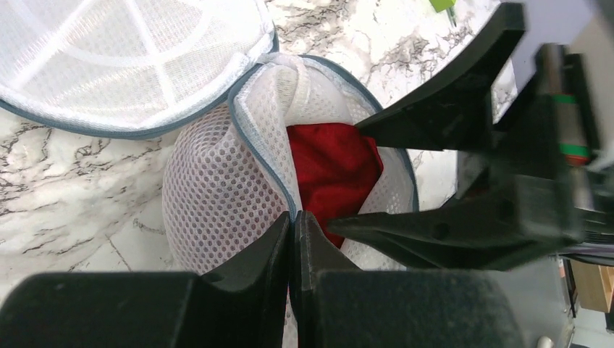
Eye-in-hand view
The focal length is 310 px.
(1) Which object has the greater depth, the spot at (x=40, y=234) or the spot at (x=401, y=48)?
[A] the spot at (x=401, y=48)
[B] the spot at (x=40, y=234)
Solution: A
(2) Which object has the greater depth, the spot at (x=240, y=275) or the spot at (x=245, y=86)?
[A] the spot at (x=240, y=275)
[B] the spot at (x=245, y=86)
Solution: B
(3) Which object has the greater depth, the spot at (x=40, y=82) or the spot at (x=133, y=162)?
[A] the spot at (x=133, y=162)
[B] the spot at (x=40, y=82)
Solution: A
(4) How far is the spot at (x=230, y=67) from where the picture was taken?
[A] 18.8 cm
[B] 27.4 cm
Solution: A
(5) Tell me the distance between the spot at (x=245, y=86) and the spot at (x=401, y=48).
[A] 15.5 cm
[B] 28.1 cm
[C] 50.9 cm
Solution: B
